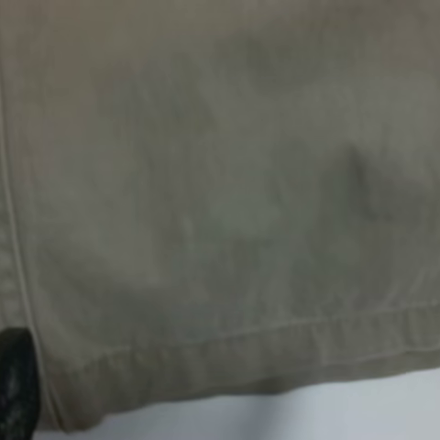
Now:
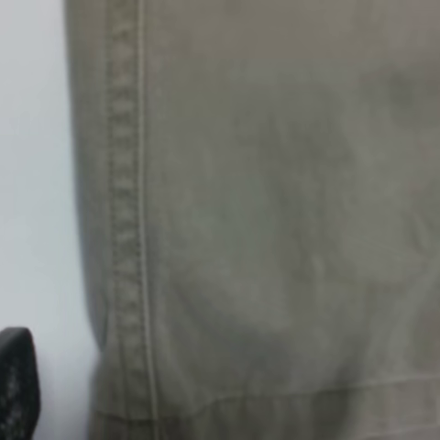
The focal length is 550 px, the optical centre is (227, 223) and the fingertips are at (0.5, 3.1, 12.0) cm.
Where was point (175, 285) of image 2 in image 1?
[48, 252]
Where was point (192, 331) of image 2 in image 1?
[71, 293]
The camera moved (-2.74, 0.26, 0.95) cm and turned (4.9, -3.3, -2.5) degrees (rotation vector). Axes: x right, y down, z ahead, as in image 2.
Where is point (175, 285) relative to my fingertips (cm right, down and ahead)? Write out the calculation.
In image 1: (48, 252)
Lens distortion: small
Corrected for the turn = (48, 252) rotated by (-4.9, 3.3, 2.5) degrees = (79, 291)
Shift in x = 79 - 175 = -96 px
Pixels from centre = 79 - 227 = -148 px
Depth = (focal length * move right - pixels from centre * move ahead) / shift = (550 * (-2.74) - (-148) * 0.95) / (-96) = (-1507 - (-140.6)) / (-96) = -1366.4 / (-96) = 14.2 cm
Right of the camera = (x - centre x) * depth / focal length = (175 - 227) * 14.2 / 550 = -1.3 cm
Down from the camera = (y - centre y) * depth / focal length = (285 - 223) * 14.2 / 550 = 1.6 cm
Offset = (right, down, depth) - fingertips = (-1.3, 1.6, 14.2) - (0.5, 3.1, 12.0) = (-1.8, -1.5, 2.2) cm
Is that point where the fingertips would close? no
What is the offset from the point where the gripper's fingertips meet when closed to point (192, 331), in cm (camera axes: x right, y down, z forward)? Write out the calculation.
In image 1: (71, 293)
Lens distortion: small
Corrected for the turn = (71, 293) rotated by (-4.9, 3.3, 2.5) degrees = (99, 334)
Shift in x = 99 - 192 = -93 px
Pixels from centre = 99 - 227 = -128 px
Depth = (focal length * move right - pixels from centre * move ahead) / shift = (550 * (-2.74) - (-128) * 0.95) / (-93) = (-1507 - (-121.6)) / (-93) = -1385.4 / (-93) = 14.9 cm
Right of the camera = (x - centre x) * depth / focal length = (192 - 227) * 14.9 / 550 = -0.9 cm
Down from the camera = (y - centre y) * depth / focal length = (331 - 223) * 14.9 / 550 = 2.9 cm
Offset = (right, down, depth) - fingertips = (-0.9, 2.9, 14.9) - (0.5, 3.1, 12.0) = (-1.4, -0.2, 2.9) cm
Is that point where the fingertips would close? no
